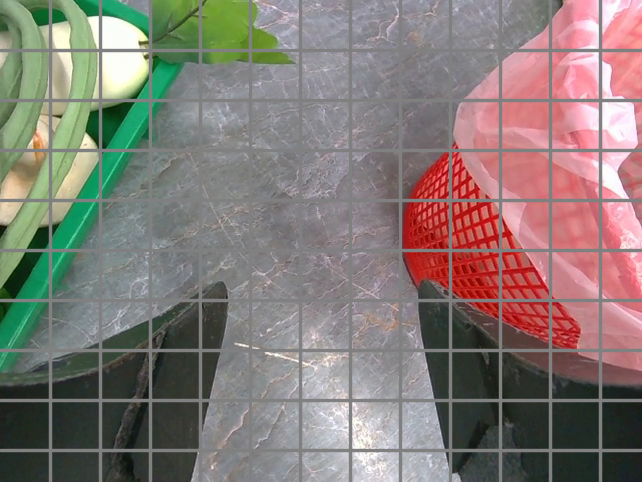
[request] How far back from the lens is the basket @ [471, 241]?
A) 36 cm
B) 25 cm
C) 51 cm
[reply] B
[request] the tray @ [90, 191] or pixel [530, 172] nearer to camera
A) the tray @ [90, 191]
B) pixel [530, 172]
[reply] B
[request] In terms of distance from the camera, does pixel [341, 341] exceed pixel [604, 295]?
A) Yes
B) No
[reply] A
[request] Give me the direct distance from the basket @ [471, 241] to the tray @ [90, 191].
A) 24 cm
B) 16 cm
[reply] A
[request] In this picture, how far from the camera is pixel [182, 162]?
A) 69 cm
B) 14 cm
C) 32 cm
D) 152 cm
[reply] C
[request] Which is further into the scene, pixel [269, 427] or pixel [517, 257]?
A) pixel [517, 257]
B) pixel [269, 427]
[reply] B
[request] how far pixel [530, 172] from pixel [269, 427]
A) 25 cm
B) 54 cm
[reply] A
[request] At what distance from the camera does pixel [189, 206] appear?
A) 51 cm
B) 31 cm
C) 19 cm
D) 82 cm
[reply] B
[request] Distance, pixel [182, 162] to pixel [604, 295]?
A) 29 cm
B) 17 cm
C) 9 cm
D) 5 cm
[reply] A
